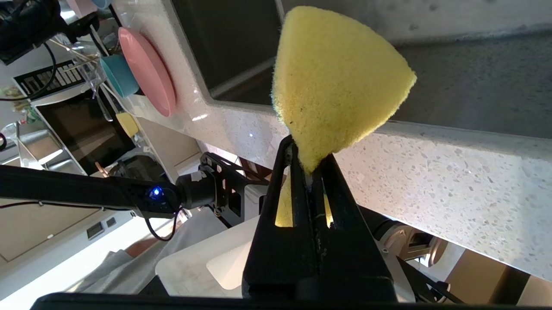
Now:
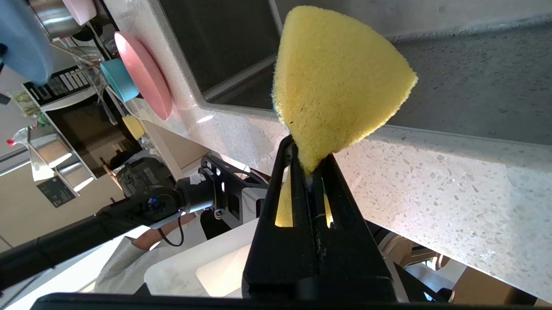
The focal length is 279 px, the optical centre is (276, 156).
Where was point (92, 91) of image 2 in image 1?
[87, 87]
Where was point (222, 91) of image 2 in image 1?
[229, 88]
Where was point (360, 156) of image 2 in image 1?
[377, 150]
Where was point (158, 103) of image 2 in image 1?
[160, 99]
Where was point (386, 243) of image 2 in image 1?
[386, 240]
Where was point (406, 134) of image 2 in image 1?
[424, 130]
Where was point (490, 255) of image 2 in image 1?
[500, 242]
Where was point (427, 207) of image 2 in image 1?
[441, 198]
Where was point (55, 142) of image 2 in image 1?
[46, 138]
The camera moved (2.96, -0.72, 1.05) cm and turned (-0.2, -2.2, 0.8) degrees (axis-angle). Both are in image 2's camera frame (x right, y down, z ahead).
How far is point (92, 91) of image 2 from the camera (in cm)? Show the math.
In image 1: (87, 87)
Lens distortion: small
Without the rotation = (87, 87) rotated by (0.2, 2.2, -0.8) degrees = (101, 90)
Shift in x = 101 - 92 = 9 px, too small to triangulate
Depth ≈ 129.6 cm
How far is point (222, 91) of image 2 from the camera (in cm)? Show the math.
In image 1: (229, 88)
Lens distortion: small
Without the rotation = (229, 88) rotated by (0.2, 2.2, -0.8) degrees = (239, 88)
Shift in x = 239 - 222 = 17 px
Pixels from centre = 239 - 276 = -37 px
Depth = (focal length × move right - pixels from centre × move ahead) / shift = (279 × 2.96 - (-37) × 1.05) / 17 = (825.84 - (-38.85)) / 17 = 864.69 / 17 = 50.9 cm
